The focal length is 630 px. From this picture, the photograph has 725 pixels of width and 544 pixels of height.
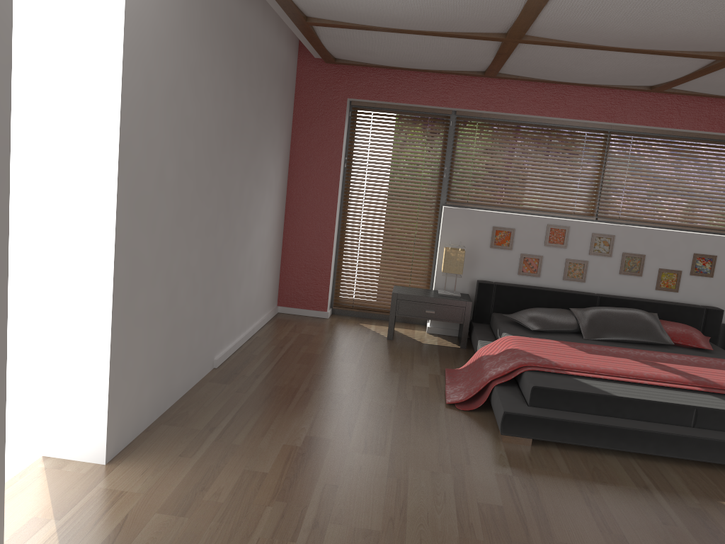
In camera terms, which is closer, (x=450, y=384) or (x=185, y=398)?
(x=185, y=398)

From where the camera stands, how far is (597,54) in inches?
164

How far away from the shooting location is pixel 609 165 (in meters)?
5.93

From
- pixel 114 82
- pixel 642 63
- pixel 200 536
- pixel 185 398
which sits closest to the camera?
pixel 200 536

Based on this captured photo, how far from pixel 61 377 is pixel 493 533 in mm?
1987

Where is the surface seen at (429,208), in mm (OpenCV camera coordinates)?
(649, -614, 6087)

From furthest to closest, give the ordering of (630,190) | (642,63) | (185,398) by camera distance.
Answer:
1. (630,190)
2. (642,63)
3. (185,398)

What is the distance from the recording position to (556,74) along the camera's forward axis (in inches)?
192

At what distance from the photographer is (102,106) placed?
2.61 m

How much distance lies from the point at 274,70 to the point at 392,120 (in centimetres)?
139

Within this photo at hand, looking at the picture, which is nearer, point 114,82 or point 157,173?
point 114,82

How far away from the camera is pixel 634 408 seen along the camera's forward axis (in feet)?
11.7

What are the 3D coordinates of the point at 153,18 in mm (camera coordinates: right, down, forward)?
(-934, -1134, 2813)

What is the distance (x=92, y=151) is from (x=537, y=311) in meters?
3.72

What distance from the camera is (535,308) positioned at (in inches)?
207

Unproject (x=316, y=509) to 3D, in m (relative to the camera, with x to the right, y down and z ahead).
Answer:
(-0.20, 1.00, 2.64)

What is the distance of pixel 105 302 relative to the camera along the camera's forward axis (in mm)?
2728

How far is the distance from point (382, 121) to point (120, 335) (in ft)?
12.6

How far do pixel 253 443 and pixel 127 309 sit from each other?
3.07 ft

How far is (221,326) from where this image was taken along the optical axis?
4395 millimetres

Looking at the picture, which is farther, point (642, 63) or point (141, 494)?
point (642, 63)

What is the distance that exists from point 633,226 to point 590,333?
1372mm

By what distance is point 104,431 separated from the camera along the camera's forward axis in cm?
281
